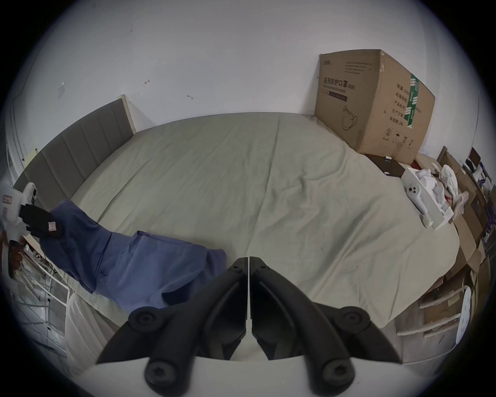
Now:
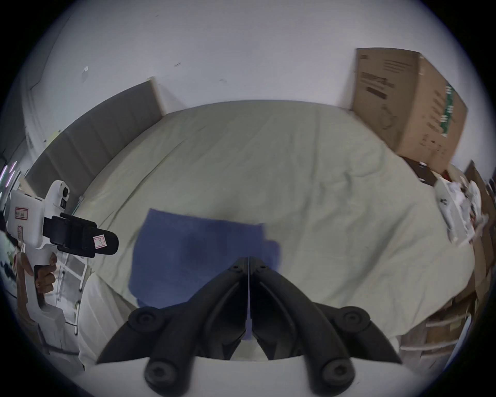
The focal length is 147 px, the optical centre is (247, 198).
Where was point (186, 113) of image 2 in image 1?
[155, 131]
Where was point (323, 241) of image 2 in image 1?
[272, 246]
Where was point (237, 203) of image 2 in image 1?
[192, 217]
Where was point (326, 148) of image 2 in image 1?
[282, 156]
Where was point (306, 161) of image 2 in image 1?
[260, 170]
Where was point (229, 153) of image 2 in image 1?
[188, 169]
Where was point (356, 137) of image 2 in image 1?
[315, 142]
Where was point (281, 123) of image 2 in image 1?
[241, 136]
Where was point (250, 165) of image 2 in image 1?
[206, 180]
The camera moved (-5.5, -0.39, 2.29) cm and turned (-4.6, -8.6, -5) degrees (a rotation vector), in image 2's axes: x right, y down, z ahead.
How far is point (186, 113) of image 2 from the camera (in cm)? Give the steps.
Same point in image 1: (155, 131)
Lens distortion: too large to triangulate
Depth by eye ≈ 84.0 cm
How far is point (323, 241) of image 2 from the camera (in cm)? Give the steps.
Same point in image 1: (272, 246)
Lens distortion: too large to triangulate
Depth by eye ≈ 22.7 cm
